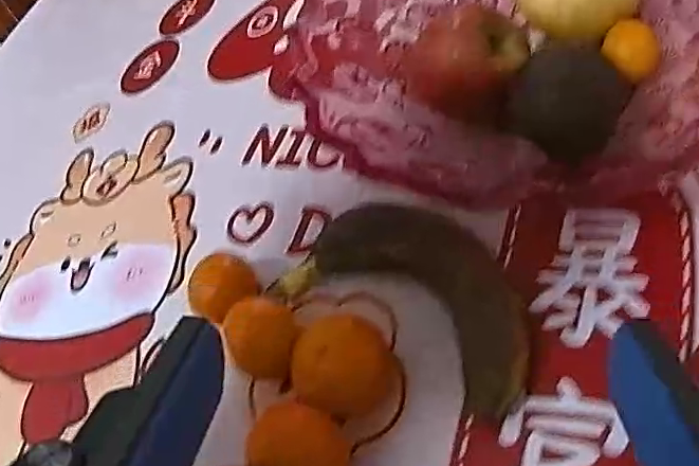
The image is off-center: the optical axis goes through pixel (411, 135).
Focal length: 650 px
Operator: position of the avocado wrt camera, x forward, y left, z up, units centimeters?
Robot: (28.0, -6.8, 2.5)
Operator: position of the apple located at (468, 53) wrt camera, x forward, y left, z up, units centimeters?
Robot: (32.0, -2.7, 5.0)
